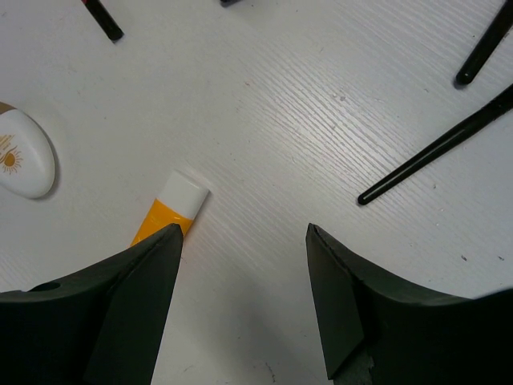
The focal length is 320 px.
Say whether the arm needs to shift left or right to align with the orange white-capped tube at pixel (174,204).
Left
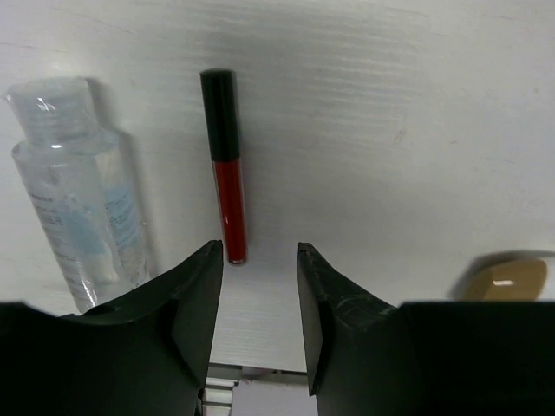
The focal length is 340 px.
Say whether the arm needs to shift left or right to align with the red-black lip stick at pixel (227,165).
Left
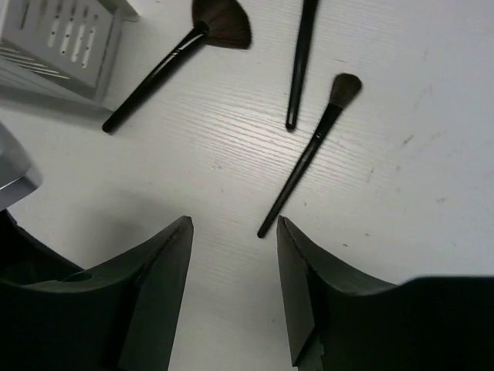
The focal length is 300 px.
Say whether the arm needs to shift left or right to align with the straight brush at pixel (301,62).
Right
